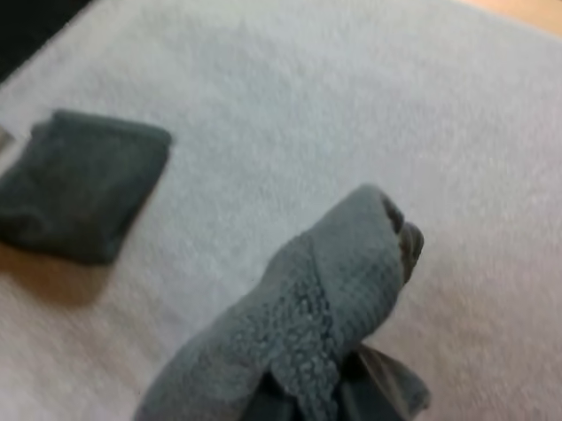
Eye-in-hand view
(1) How far away from the viewer does pixel (530, 41) sit?
Solution: 51.3 centimeters
(2) how far away is the folded towel @ (82, 197) from the camera in this shot
Solution: 47.5 centimeters
(3) What's the depth of pixel (503, 46) in this frame?
Solution: 51.5 centimeters
(4) Which object, pixel (290, 51) or pixel (98, 311), has more distance to the camera?
Solution: Pixel (290, 51)
